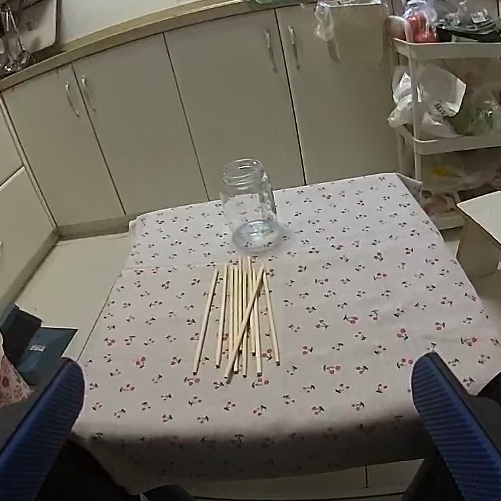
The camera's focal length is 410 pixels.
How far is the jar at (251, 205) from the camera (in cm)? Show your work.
Actual size ≈ 8.3 cm
Edge pixels: (223, 212), (274, 200)
Size in pixels = sqrt((274 - 223)^2 + (212 - 200)^2) = 52 px
Depth = focal length * actual size / size in pixels = 410 * 8.3 / 52 = 65.4 cm
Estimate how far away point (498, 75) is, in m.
0.956
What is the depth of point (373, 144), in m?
1.339
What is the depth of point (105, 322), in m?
0.562
